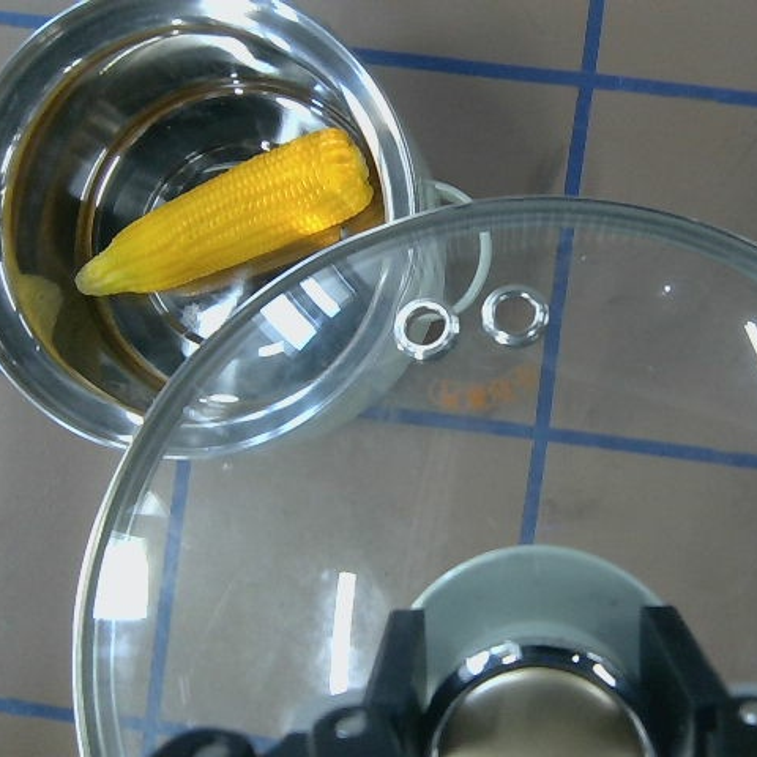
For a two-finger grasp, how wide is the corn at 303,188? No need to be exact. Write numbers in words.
five centimetres
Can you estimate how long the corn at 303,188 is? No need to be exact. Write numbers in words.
eighteen centimetres
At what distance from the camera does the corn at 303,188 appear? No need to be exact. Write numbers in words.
forty-one centimetres
